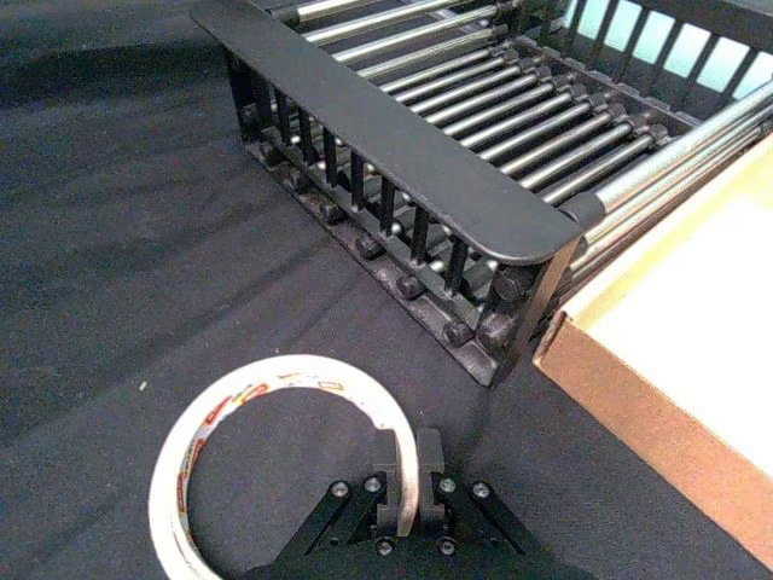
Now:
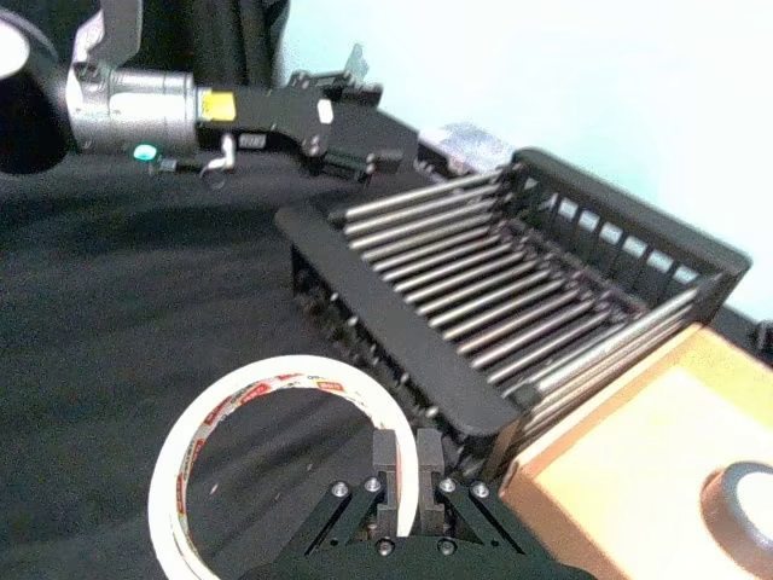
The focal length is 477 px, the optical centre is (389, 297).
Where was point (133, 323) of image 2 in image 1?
[32, 190]
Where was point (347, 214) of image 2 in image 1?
[298, 11]
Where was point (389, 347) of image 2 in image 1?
[371, 154]
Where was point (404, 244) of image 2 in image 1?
[383, 68]
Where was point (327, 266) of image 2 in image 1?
[273, 62]
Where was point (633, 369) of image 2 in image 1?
[703, 190]
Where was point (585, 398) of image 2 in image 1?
[642, 230]
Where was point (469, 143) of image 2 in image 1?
out of view
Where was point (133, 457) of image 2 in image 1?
[37, 354]
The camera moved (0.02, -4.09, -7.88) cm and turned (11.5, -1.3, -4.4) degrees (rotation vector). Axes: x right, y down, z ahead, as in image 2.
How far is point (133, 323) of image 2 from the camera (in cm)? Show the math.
In image 1: (32, 190)
Lens distortion: small
Without the rotation = (32, 190) rotated by (-11.5, 1.3, 4.4) degrees = (64, 263)
Shift in x = 64 - 133 = -69 px
Pixels from centre = 64 - 389 = -325 px
Depth = (focal length × move right - pixels from centre × move ahead) / shift = (477 × 0.02 - (-325) × (-7.88)) / (-69) = (9.54 - 2561) / (-69) = -2551.46 / (-69) = 37.0 cm
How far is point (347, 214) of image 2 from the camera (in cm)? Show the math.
In image 1: (298, 11)
Lens distortion: small
Without the rotation = (298, 11) rotated by (-11.5, 1.3, 4.4) degrees = (334, 124)
Shift in y = 124 - 214 = -90 px
Pixels from centre = 124 - 297 = -173 px
Depth = (focal length × move down - pixels from centre × move ahead) / shift = (477 × (-4.09) - (-173) × (-7.88)) / (-90) = (-1950.93 - 1363.24) / (-90) = -3314.17 / (-90) = 36.8 cm
